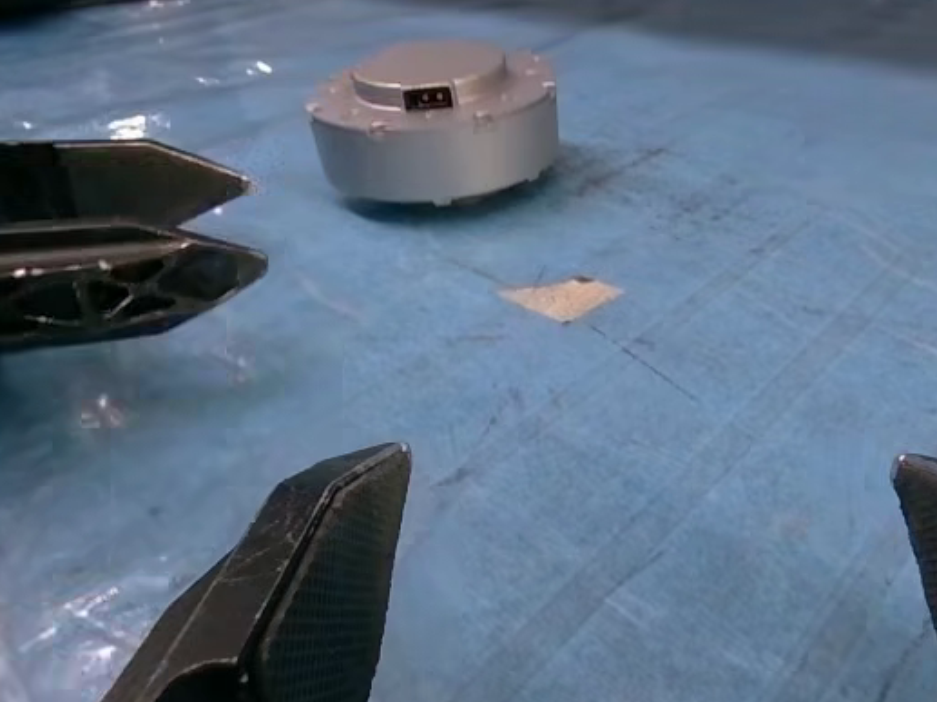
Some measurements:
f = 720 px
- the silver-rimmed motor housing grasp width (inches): 3.4
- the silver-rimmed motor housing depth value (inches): 9.4
